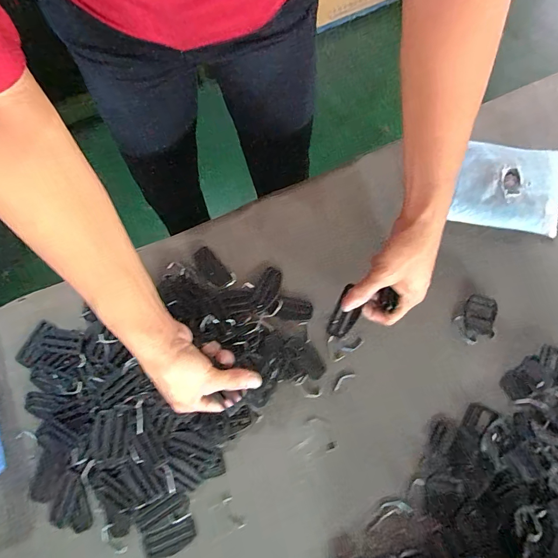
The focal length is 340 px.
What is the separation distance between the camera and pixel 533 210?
0.428 metres

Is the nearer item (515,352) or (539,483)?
(539,483)

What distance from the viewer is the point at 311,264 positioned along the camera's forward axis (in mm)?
453

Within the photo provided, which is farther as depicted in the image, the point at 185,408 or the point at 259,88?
the point at 259,88

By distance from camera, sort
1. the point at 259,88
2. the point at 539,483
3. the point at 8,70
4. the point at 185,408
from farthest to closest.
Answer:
the point at 259,88 → the point at 539,483 → the point at 185,408 → the point at 8,70

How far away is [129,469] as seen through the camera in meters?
0.382

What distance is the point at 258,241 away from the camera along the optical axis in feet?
1.501

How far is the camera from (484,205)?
428mm

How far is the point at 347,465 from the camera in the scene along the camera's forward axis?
39.1cm

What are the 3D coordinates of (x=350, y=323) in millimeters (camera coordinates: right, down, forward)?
(74, 46, 357)

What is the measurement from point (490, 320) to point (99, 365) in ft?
1.578

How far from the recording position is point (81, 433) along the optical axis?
39.4cm

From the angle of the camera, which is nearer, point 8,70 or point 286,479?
point 8,70

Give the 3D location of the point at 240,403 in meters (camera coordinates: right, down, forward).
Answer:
(-0.039, 0.126, 0.348)

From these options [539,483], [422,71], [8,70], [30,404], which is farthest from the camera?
[30,404]

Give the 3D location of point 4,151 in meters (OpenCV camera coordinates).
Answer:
(-0.191, -0.089, 0.239)

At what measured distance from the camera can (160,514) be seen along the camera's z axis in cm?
38.3

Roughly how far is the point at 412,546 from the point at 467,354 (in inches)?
8.63

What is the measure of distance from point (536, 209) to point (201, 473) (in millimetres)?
510

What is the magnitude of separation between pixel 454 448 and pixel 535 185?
33.6 centimetres

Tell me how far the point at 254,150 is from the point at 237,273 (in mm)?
243

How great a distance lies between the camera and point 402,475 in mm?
389

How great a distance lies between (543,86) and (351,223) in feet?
1.175
